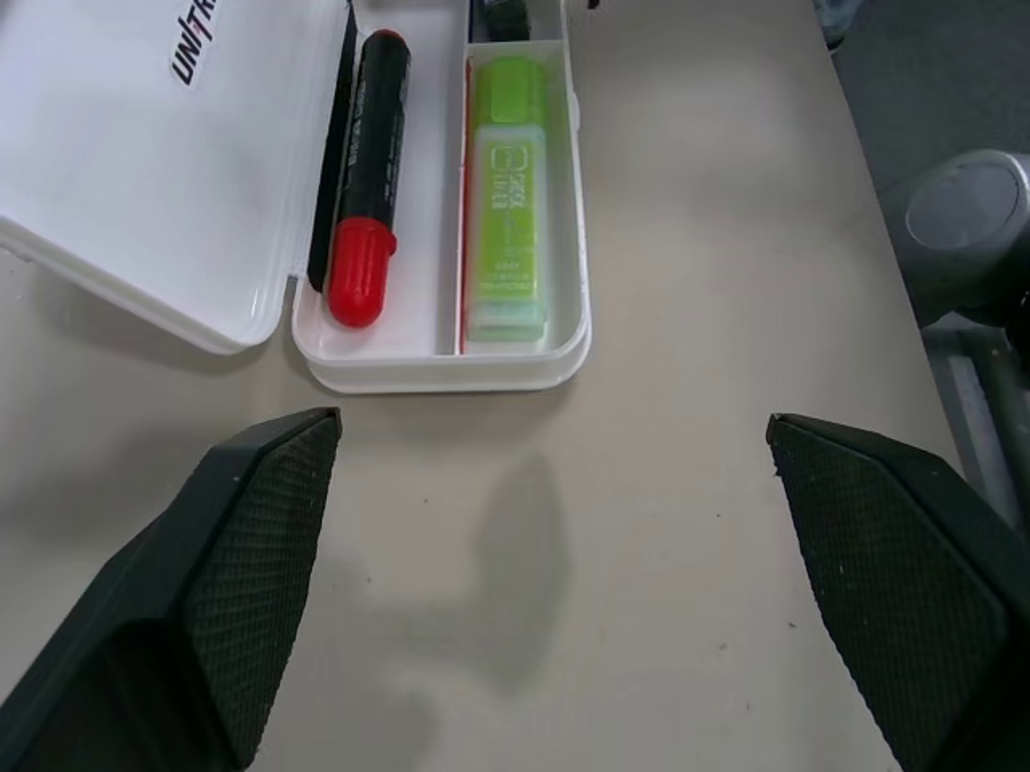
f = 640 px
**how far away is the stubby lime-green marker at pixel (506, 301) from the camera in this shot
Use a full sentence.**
The stubby lime-green marker at pixel (506, 301) is at a depth of 19.3cm.

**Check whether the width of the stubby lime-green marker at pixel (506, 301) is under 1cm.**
No.

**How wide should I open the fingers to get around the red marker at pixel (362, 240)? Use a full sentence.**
The red marker at pixel (362, 240) is approximately 1.7cm in width.

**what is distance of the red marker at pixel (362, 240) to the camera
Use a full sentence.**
The z-distance from the camera to the red marker at pixel (362, 240) is 19.5cm.

